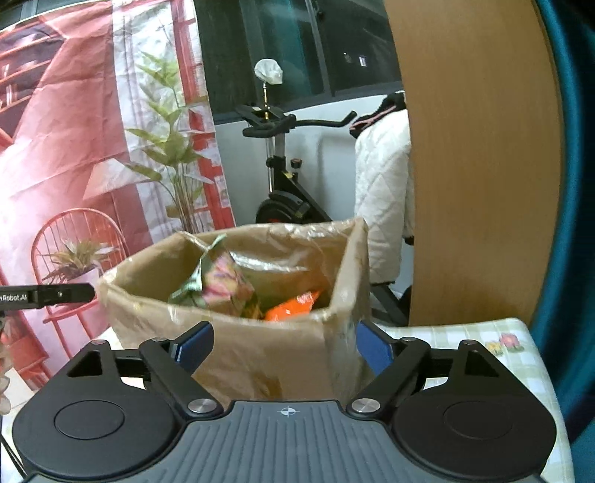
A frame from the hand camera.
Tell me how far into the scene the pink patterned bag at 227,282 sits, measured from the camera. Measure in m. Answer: 0.312 meters
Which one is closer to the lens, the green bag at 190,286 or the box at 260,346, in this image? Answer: The box
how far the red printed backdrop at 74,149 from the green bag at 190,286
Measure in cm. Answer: 92.2 centimeters
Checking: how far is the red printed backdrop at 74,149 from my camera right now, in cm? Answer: 74.1 centimeters
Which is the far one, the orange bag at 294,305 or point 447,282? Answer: Point 447,282
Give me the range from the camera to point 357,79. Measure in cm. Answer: 120.6 centimeters
